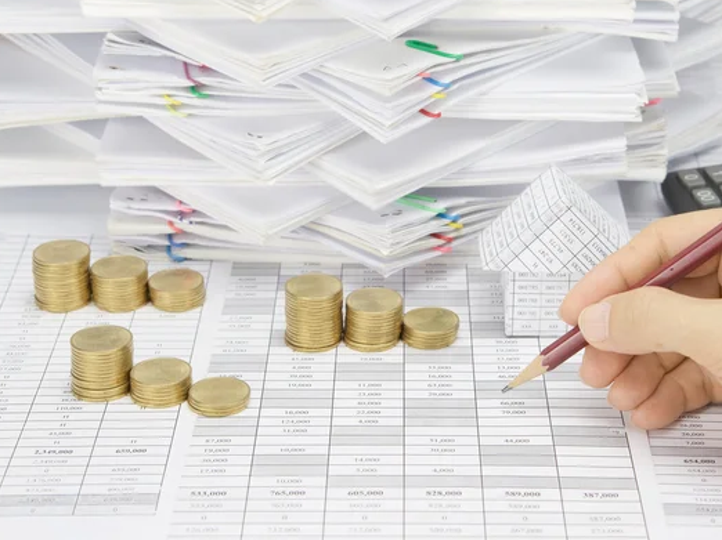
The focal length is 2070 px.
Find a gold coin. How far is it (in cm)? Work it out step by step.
Position in the image: (219, 394)
Edges: (188, 397), (249, 391)
Span in the image = √((249 - 188)² + (397 - 391)²) = 61 px
Actual span ≈ 2.2 cm
Distance from the camera = focal length × actual span / span in the image = 2070 × 2.2 / 61 = 74.7 cm
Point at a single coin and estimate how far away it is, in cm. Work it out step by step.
Position in the image: (161, 373)
Edges: (130, 374), (191, 370)
Span in the image = √((191 - 130)² + (374 - 370)²) = 61 px
Actual span ≈ 2.3 cm
Distance from the camera = focal length × actual span / span in the image = 2070 × 2.3 / 61 = 78.0 cm
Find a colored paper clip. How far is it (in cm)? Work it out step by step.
Position in the image: (432, 49)
Edges: (405, 40), (461, 58)
Span in the image = √((461 - 405)² + (58 - 40)²) = 59 px
Actual span ≈ 2.2 cm
Distance from the camera = focal length × actual span / span in the image = 2070 × 2.2 / 59 = 77.2 cm
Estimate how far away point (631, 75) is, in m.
0.81
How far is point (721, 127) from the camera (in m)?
0.92
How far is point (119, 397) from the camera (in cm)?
76.4
